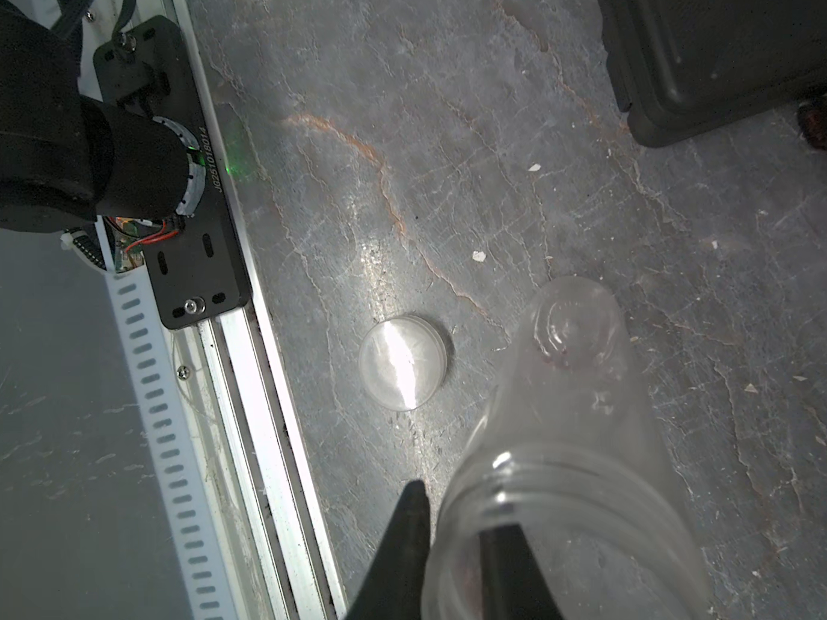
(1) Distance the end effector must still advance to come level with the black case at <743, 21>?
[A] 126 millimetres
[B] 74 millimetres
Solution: [A]
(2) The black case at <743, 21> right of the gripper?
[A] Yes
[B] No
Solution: [A]
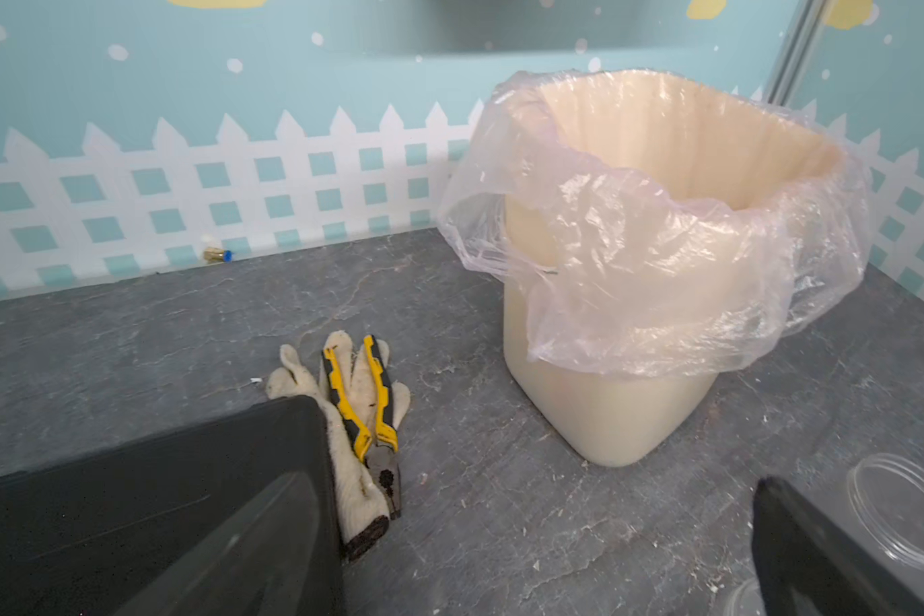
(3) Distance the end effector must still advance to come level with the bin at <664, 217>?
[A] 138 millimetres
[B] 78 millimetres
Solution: [A]
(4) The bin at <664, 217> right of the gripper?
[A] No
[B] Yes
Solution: [B]
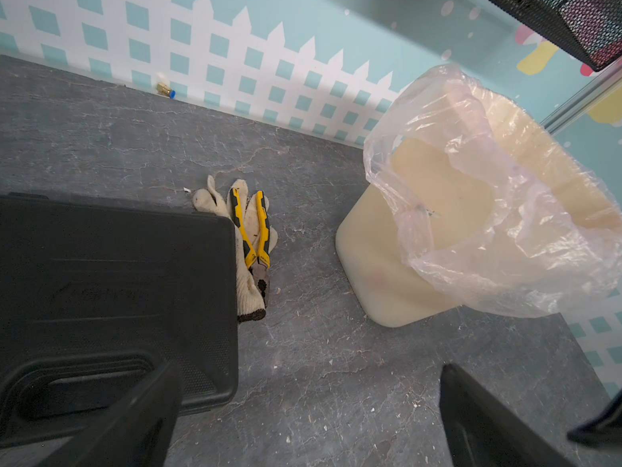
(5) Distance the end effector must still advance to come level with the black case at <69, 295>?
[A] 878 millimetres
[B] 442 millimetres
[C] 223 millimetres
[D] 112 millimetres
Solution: [D]
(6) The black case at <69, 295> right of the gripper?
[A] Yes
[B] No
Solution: [B]
